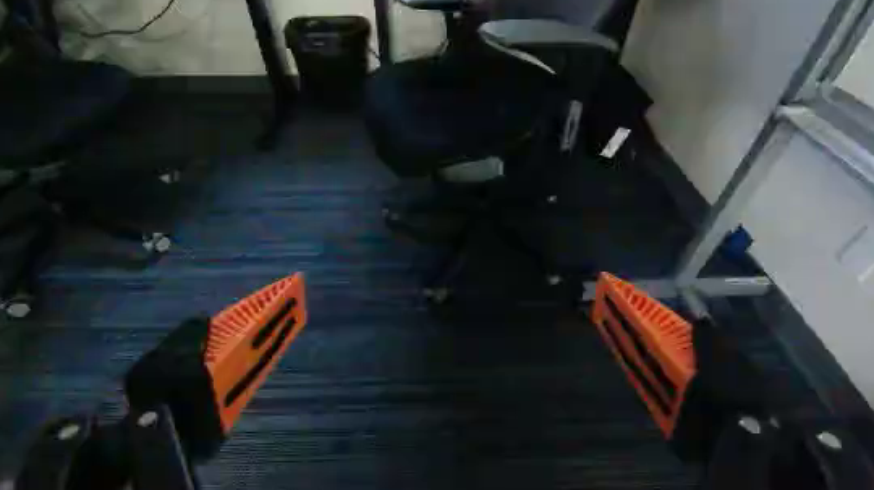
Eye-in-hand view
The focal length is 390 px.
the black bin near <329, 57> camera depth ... 180 cm
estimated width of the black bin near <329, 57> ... 33 cm
